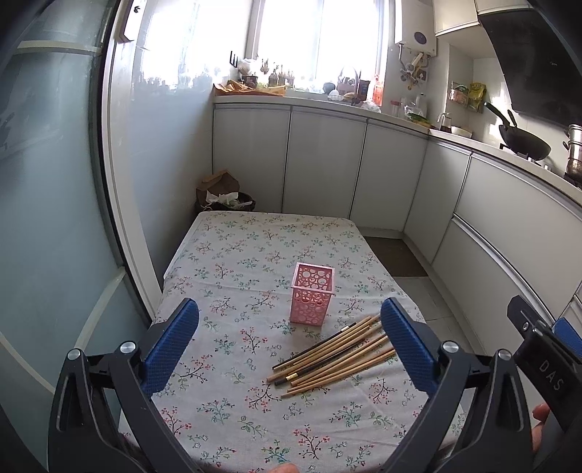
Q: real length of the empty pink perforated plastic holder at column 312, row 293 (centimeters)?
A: 12.2 centimetres
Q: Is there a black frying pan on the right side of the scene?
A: Yes, there is
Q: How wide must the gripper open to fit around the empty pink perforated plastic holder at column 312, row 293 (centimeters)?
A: 6.8 centimetres
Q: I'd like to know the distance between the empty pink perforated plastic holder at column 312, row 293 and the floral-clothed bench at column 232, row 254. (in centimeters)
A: 29.7 centimetres
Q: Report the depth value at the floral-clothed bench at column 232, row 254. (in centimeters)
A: 59.7 centimetres
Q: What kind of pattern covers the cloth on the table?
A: A small floral print
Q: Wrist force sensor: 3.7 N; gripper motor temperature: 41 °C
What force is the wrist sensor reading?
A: The wrist force sensor is reading 3.7 N.
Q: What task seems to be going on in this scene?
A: Putting sticks into a holder
